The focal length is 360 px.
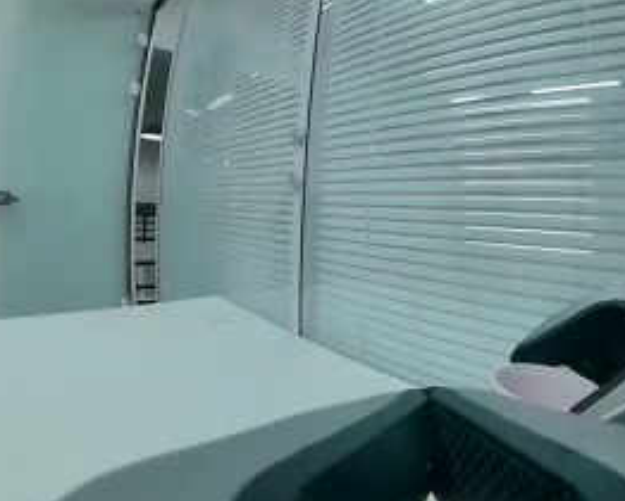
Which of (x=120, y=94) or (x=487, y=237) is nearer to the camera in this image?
(x=487, y=237)

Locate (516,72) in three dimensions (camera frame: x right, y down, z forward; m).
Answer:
(0.273, -0.252, 0.406)

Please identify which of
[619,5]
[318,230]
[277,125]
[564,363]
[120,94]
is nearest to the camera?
[564,363]

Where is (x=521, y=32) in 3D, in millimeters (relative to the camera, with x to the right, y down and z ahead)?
(279, -314, 392)

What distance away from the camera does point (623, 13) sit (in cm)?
27.7

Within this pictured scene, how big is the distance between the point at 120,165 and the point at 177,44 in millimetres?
1037

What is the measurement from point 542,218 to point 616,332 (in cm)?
24.7

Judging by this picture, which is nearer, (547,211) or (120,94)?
(547,211)

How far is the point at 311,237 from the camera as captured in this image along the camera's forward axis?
0.76m

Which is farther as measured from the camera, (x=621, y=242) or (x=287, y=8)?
(x=287, y=8)

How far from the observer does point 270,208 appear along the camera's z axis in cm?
87.3

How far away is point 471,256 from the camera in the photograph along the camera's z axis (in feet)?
1.59

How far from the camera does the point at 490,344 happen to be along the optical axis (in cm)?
46.7

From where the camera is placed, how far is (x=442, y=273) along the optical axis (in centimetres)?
52.5

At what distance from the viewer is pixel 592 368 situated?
20.2 centimetres

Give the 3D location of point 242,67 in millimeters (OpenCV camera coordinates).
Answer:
(-226, -524, 1003)

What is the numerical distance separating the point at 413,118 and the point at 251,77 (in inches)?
23.24

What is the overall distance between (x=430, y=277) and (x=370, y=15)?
1.696 feet

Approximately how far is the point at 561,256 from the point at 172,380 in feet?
2.01

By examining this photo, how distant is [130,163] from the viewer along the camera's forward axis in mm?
2317

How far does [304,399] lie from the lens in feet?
1.74

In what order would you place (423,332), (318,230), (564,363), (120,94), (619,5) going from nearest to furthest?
(564,363) < (619,5) < (423,332) < (318,230) < (120,94)

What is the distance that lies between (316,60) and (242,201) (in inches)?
16.59
